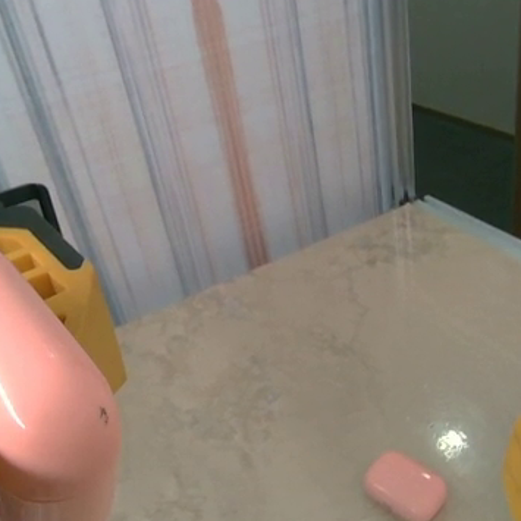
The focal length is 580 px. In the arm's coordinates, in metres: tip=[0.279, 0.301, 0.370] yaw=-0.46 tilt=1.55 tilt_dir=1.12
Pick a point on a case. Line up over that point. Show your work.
Case: at (21, 398)
Where the gripper would land: below the image
Gap right in the image ≈ -0.032 m
Gap up in the image ≈ -0.001 m
Image right, in the arm's axes = (cos(yaw), sin(yaw)) = (cos(-0.46), sin(-0.46)) = (0.896, -0.444)
Image up, in the arm's axes = (-sin(yaw), cos(yaw)) = (0.444, 0.896)
Move = gap right * image right + gap up * image up = -0.032 * (0.896, -0.444) + (-0.001) * (0.444, 0.896) = (-0.029, 0.013) m
New position = tip + move = (0.279, 0.301) + (-0.029, 0.013) = (0.250, 0.314) m
Distance to move = sqrt((-0.029)^2 + 0.013^2) = 0.032 m
Lined up before moving (within 0.02 m)? 0.032 >= 0.02, so no
